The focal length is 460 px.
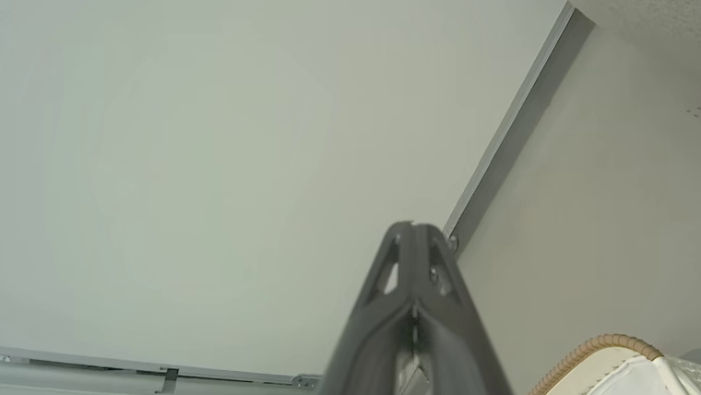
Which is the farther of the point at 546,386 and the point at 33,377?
the point at 33,377

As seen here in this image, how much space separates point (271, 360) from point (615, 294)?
2.301 feet

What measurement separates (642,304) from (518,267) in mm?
240

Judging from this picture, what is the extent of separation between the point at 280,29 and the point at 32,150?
391mm

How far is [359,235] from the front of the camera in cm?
83.4

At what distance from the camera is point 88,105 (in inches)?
25.89

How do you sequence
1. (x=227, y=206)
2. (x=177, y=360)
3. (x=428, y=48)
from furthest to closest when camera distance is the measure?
(x=177, y=360)
(x=227, y=206)
(x=428, y=48)

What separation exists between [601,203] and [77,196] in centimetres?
77.3

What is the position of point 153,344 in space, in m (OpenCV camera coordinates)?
(-0.376, 0.283, 0.909)

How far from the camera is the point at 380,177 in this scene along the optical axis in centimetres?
77.4

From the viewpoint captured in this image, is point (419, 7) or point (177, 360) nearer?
point (419, 7)

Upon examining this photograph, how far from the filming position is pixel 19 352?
2.863ft

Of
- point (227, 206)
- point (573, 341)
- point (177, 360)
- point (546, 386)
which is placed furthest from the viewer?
point (177, 360)

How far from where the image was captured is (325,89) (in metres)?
0.685

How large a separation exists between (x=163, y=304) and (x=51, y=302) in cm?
17.9

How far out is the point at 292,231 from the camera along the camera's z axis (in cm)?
81.1

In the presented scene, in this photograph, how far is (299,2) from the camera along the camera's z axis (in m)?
0.619

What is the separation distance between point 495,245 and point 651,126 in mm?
341

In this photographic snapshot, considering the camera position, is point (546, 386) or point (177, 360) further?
point (177, 360)

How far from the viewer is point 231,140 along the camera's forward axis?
2.332ft

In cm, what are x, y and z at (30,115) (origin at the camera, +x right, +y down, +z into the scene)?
(-43.4, -11.2, 65.4)

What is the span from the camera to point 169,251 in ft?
2.629

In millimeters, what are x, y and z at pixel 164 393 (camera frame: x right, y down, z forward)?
(-341, 362, 868)
